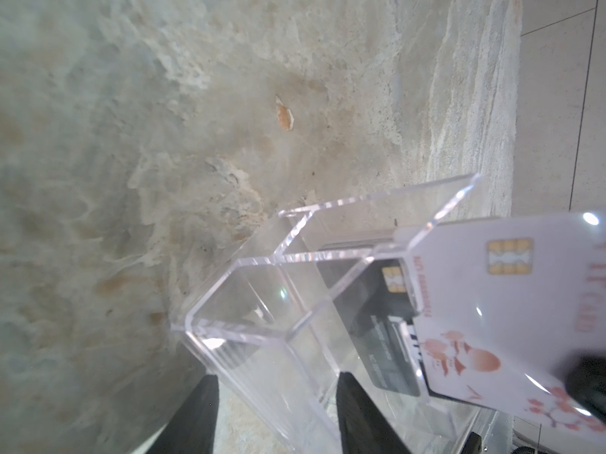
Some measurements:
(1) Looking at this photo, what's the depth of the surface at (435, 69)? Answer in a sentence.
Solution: The distance from the camera to the surface at (435, 69) is 20 cm.
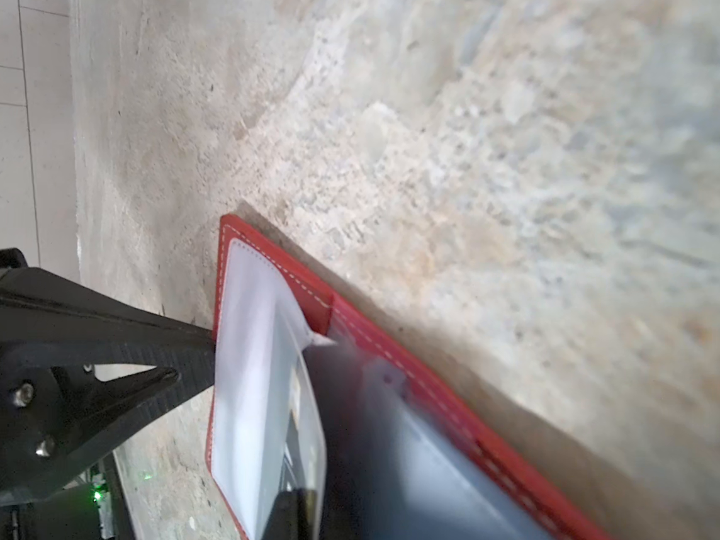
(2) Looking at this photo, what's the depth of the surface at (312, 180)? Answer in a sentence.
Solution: The distance from the camera to the surface at (312, 180) is 11 cm.
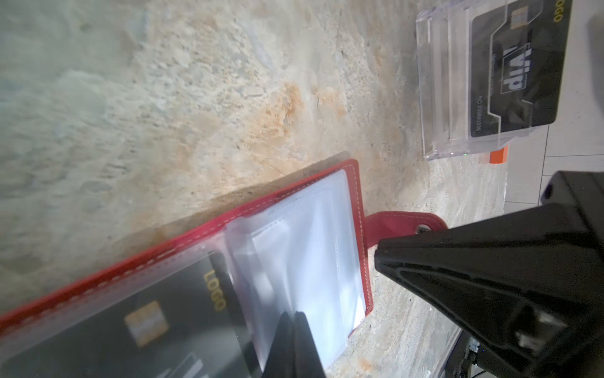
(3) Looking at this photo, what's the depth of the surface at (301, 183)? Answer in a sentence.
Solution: The distance from the camera to the surface at (301, 183) is 10 cm.
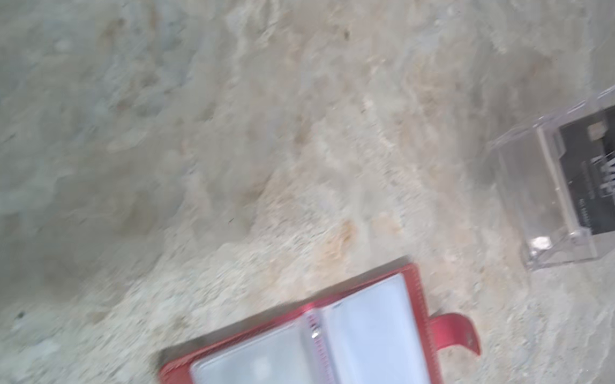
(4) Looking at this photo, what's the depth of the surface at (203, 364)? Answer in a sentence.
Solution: The distance from the camera to the surface at (203, 364) is 17 cm.
